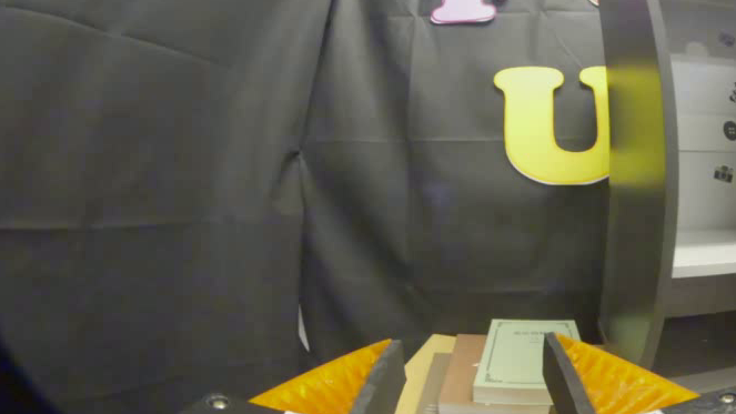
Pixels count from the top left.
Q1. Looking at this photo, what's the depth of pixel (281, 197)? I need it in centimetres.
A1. 93.5

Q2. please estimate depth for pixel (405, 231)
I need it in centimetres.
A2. 92.2

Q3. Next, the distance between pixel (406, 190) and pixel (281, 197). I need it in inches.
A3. 13.2

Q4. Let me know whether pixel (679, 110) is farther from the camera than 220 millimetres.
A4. Yes.

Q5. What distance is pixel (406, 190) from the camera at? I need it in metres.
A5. 0.912

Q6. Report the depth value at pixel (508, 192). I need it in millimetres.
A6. 787

